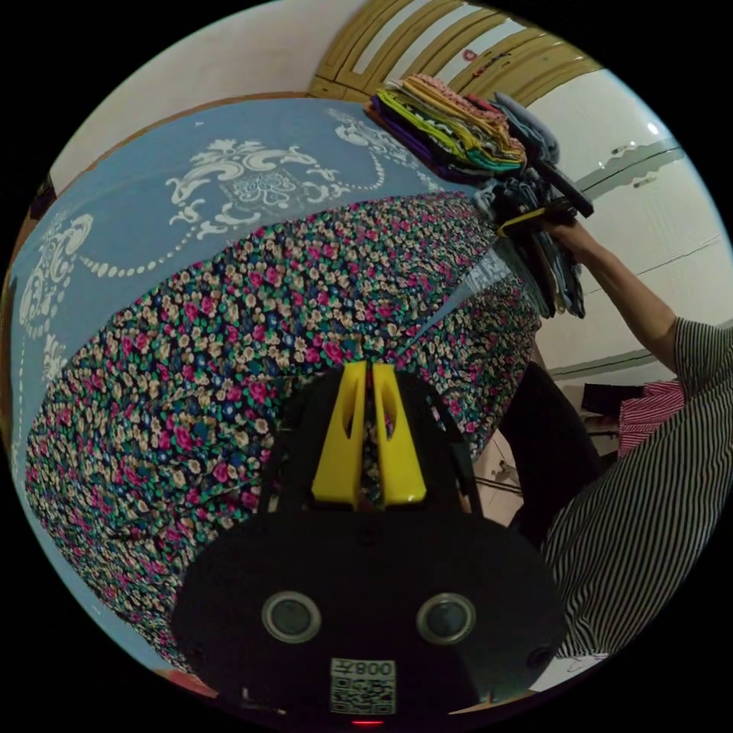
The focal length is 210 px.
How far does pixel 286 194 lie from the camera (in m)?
0.27

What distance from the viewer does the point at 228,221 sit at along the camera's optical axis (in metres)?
0.22

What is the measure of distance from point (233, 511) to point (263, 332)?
0.687 feet

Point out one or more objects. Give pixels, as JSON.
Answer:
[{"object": "floral pants", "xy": [251, 327]}, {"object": "blue bedspread", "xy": [145, 191]}]

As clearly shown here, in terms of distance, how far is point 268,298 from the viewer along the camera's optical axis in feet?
0.76

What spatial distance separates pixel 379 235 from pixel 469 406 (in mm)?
346

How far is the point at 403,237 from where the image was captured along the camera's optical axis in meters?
0.35

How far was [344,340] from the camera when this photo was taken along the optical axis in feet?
0.88

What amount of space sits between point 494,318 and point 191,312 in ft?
1.82

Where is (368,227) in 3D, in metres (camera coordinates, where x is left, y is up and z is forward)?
(0.004, 0.247, 0.317)

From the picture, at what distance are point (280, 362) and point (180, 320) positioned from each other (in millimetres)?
134

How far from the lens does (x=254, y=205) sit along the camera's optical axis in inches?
9.53

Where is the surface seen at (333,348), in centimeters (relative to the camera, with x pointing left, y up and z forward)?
(4.6, 2.9, 26.1)

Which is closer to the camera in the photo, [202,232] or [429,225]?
[202,232]

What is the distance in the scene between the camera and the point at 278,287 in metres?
0.24

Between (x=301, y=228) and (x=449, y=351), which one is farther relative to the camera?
(x=449, y=351)

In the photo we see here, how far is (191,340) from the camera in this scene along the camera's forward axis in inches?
7.41
